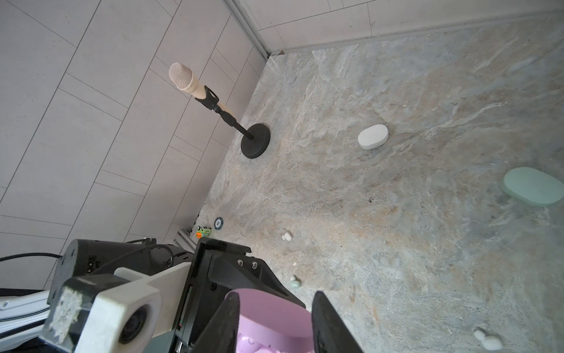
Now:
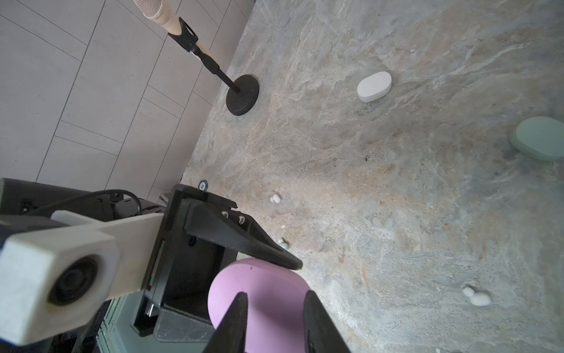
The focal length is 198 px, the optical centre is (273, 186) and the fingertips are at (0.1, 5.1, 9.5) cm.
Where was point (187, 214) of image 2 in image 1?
[210, 264]
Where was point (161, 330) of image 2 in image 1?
out of view
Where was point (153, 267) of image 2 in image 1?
[182, 309]
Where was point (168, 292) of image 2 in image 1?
[195, 332]
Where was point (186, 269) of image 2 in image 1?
[209, 311]
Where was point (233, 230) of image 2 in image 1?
[246, 278]
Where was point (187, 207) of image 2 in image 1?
[210, 258]
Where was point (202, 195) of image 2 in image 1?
[221, 245]
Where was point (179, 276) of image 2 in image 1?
[203, 318]
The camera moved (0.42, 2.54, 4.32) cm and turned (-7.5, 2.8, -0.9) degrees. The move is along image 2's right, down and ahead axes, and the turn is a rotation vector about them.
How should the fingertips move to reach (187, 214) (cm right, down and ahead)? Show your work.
Match in image 1: (210, 264)
Lens distortion: small
Without the rotation = (210, 264) rotated by (7.5, -2.8, 0.9) degrees = (201, 235)
Shift in y = 235 - 214 = 21 px
Pixels from centre = 235 - 186 = 49 px
Depth = (focal length × move down - pixels from centre × move ahead) / shift = (198 × 2.54 - 49 × 4.32) / 21 = (502.92 - 211.68) / 21 = 291.24 / 21 = 13.9 cm
Right of the camera ≈ -6.0 cm
Down from the camera ≈ 1.8 cm
Offset = (right, down, depth) - fingertips = (-6.0, 1.8, 13.9) - (0.1, 5.1, 9.5) = (-6.1, -3.3, 4.4) cm
Between the fingers? no
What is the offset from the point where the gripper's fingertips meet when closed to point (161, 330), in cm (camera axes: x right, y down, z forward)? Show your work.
Match in image 1: out of view, so can't triangulate
Depth by eye ≈ 11.8 cm
Right of the camera ≈ -6.7 cm
Down from the camera ≈ 8.0 cm
Offset = (right, down, depth) - fingertips = (-6.7, 8.0, 11.8) - (0.1, 5.1, 9.5) = (-6.8, 2.9, 2.3) cm
Between the fingers? no
